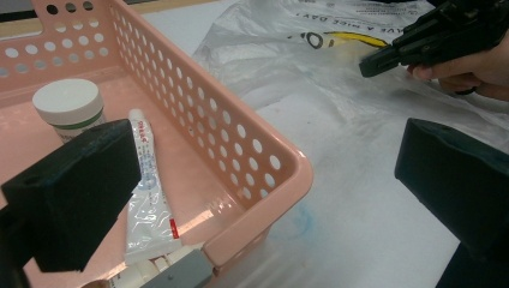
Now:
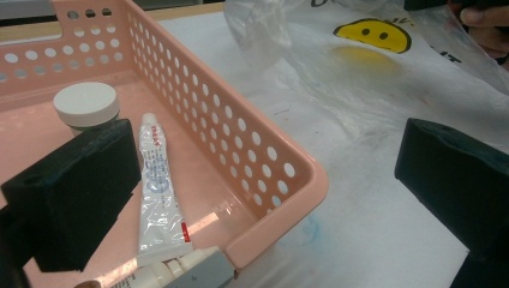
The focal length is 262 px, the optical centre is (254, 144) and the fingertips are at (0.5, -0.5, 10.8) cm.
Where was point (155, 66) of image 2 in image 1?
[140, 60]
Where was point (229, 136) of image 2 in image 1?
[216, 129]
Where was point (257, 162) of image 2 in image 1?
[244, 155]
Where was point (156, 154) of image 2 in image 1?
[143, 151]
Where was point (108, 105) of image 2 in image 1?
[90, 101]
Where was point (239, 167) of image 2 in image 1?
[227, 161]
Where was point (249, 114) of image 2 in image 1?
[233, 107]
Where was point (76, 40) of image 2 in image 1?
[57, 36]
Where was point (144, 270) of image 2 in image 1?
[130, 269]
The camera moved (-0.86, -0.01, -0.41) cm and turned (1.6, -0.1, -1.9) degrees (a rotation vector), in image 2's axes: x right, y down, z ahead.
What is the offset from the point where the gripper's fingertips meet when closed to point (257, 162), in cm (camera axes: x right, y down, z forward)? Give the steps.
Match in image 1: (244, 155)
Lens distortion: small
Corrected for the turn = (244, 155) rotated by (-1.6, 0.1, 1.9) degrees = (244, 162)
Shift in x = 244 - 257 = -13 px
Pixels from centre = 244 - 254 = -10 px
Depth = (focal length * move right - pixels from centre * move ahead) / shift = (262 * (-0.86) - (-10) * (-0.41)) / (-13) = (-225.32 - 4.1) / (-13) = -229.42 / (-13) = 17.6 cm
Right of the camera = (x - centre x) * depth / focal length = (257 - 254) * 17.6 / 262 = 0.2 cm
Down from the camera = (y - centre y) * depth / focal length = (162 - 144) * 17.6 / 262 = 1.2 cm
From the fingertips = (right, down, depth) - fingertips = (0.2, 1.2, 17.6) - (0.5, -0.5, 10.8) = (-0.3, 1.7, 6.8) cm
Would closing now pinch that exact spot? no
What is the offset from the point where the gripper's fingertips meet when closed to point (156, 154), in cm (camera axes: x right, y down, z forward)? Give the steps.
Match in image 1: (143, 151)
Lens distortion: small
Corrected for the turn = (143, 151) rotated by (-1.6, 0.1, 1.9) degrees = (143, 155)
Shift in x = 143 - 156 = -13 px
Pixels from centre = 143 - 254 = -111 px
Depth = (focal length * move right - pixels from centre * move ahead) / shift = (262 * (-0.86) - (-111) * (-0.41)) / (-13) = (-225.32 - 45.51) / (-13) = -270.83 / (-13) = 20.8 cm
Right of the camera = (x - centre x) * depth / focal length = (156 - 254) * 20.8 / 262 = -7.8 cm
Down from the camera = (y - centre y) * depth / focal length = (154 - 144) * 20.8 / 262 = 0.8 cm
From the fingertips = (right, down, depth) - fingertips = (-7.8, 0.8, 20.8) - (0.5, -0.5, 10.8) = (-8.3, 1.3, 10.0) cm
Would closing now pinch that exact spot? no
